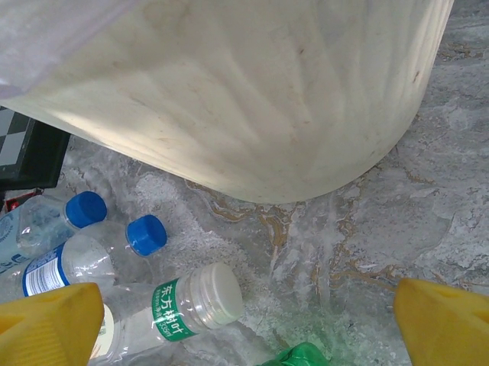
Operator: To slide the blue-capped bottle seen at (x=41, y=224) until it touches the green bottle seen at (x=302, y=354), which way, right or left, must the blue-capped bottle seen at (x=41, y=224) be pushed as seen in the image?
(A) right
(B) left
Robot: (A) right
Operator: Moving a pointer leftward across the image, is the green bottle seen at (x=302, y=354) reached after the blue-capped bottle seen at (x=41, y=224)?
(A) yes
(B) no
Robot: (B) no
